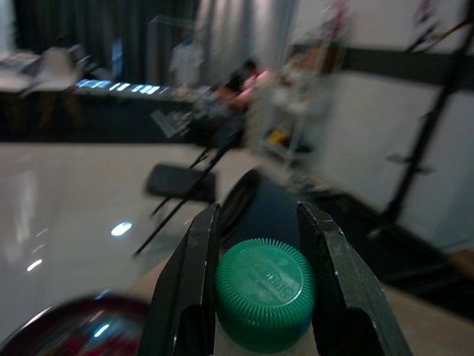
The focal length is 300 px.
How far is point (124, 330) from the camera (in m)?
0.326
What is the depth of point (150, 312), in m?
0.066
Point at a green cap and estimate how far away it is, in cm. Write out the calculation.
Position in the image: (264, 289)
Edge pixels: (217, 295), (315, 295)
Span in pixels = 315 − 217 = 98 px
Actual span ≈ 2.5 cm
Distance from the camera = focal length × actual span ÷ span in pixels = 300 × 2.5 ÷ 98 = 7.7 cm
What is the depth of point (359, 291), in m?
0.066
